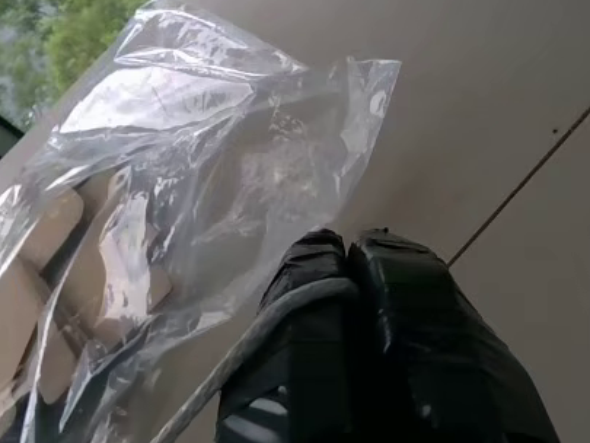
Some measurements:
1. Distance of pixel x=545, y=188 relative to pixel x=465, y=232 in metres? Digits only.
0.027
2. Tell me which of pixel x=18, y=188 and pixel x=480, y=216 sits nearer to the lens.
pixel x=480, y=216
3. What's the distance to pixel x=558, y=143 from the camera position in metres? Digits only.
0.180
